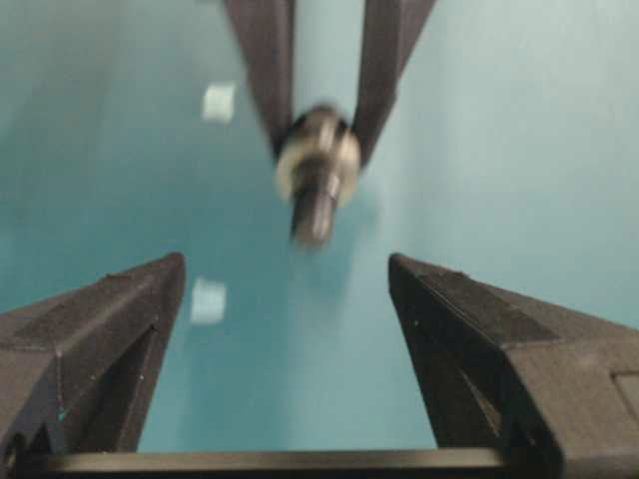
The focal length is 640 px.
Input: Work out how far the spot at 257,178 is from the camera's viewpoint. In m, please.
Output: That's 0.276 meters.
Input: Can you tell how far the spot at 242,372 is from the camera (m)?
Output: I'd estimate 0.249 meters.
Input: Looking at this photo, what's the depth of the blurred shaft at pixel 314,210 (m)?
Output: Maybe 0.150 meters.
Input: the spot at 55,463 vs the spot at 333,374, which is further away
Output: Looks like the spot at 333,374.
